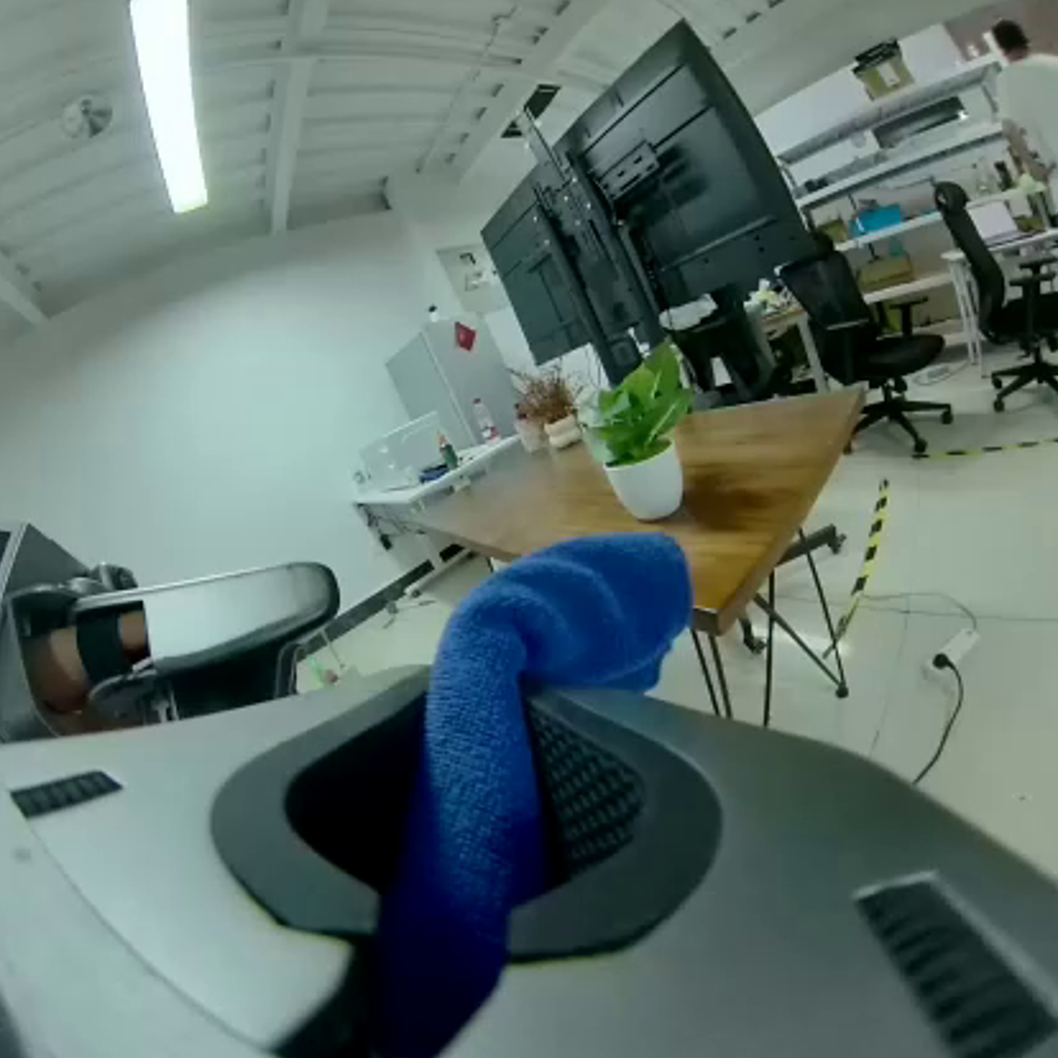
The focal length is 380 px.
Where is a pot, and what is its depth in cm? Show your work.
Location: (645, 486)
Endpoints: (619, 497), (684, 472)
Size in the image = sqrt((684 - 619)^2 + (497 - 472)^2) = 70 px
Physical size: about 8.8 cm
Distance = focal length * physical size / size in the image = 380 * 8.8 / 70 = 47.8 cm
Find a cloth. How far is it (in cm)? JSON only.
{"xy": [555, 614], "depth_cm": 10.0}
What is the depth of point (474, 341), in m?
2.237
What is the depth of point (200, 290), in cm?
196.5
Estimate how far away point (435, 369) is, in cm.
214.1
